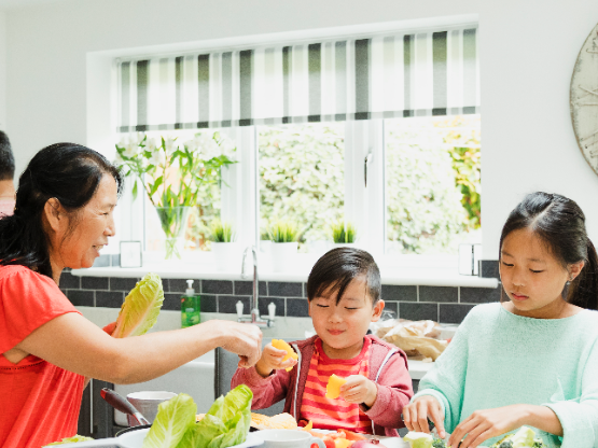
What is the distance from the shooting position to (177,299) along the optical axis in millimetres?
4809

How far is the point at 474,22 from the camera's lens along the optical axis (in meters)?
4.34

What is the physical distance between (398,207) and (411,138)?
34 centimetres

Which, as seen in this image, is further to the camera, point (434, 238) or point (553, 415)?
point (434, 238)

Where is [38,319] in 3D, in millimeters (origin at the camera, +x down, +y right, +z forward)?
(178, -485, 1740)

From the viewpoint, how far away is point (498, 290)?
4.19m

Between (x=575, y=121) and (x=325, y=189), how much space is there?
51.0 inches

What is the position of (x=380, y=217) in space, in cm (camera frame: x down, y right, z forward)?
(-3, 39, 474)

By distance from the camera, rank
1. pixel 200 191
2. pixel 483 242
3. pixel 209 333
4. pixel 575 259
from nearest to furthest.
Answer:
pixel 209 333 → pixel 575 259 → pixel 483 242 → pixel 200 191

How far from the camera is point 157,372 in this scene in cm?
178

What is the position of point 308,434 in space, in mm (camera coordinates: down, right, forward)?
(367, 15, 1679)

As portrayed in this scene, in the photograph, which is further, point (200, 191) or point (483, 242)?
point (200, 191)

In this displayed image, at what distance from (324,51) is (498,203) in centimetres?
116

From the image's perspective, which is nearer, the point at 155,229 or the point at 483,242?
the point at 483,242

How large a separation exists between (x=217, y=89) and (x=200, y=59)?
0.61 ft

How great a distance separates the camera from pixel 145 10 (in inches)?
192

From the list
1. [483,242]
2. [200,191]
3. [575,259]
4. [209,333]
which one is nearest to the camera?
[209,333]

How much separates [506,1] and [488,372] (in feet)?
7.45

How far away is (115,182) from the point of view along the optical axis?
203cm

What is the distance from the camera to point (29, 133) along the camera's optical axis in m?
5.19

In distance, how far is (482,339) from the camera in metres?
2.40

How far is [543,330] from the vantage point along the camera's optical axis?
92.2 inches

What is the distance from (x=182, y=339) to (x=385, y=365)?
0.88m
